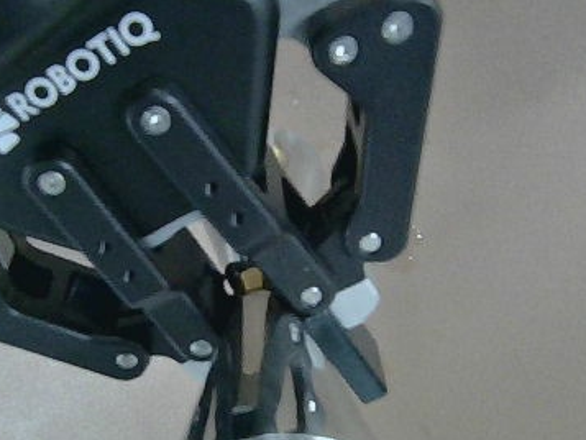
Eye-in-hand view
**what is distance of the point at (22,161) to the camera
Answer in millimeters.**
roughly 147 millimeters

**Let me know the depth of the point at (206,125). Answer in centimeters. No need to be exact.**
roughly 14 centimeters

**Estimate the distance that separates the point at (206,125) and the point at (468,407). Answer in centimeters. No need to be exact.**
roughly 26 centimeters

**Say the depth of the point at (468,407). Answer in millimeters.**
roughly 357 millimeters

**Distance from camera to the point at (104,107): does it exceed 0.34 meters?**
nope

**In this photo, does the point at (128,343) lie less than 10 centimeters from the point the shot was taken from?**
nope

